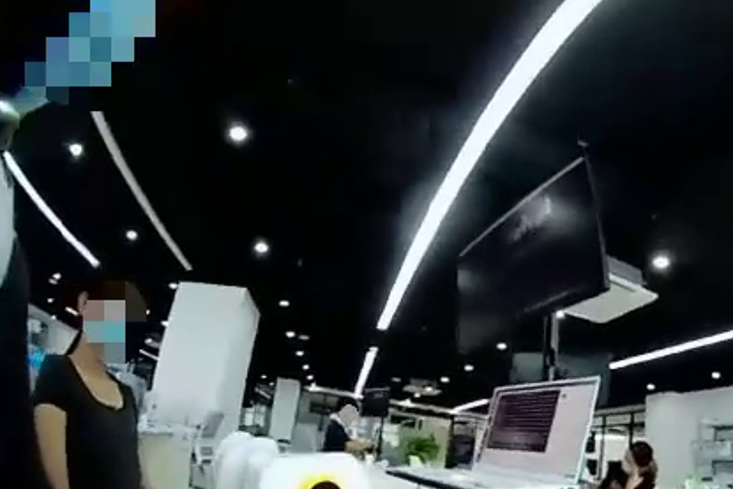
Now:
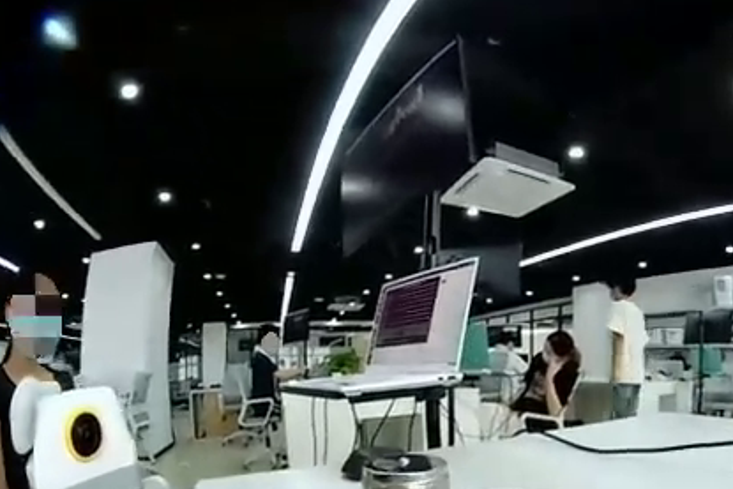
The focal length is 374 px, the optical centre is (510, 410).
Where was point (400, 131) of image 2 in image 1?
[526, 240]
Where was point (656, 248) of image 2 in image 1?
[729, 358]
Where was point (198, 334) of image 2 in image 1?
[271, 387]
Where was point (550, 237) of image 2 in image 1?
[629, 344]
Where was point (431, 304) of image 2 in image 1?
[549, 416]
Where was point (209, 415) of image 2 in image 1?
hidden
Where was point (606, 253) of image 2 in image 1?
[682, 363]
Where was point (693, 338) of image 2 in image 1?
out of view
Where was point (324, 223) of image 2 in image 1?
[416, 307]
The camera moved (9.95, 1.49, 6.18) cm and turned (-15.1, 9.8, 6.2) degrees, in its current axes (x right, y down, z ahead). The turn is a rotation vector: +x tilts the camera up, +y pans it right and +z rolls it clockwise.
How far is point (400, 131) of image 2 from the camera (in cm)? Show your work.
Same point in image 1: (526, 240)
Lens distortion: too large to triangulate
Estimated depth ~ 63.4 cm
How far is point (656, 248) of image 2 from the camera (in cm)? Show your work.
Same point in image 1: (729, 358)
Lens distortion: too large to triangulate
Estimated depth ~ 481.9 cm
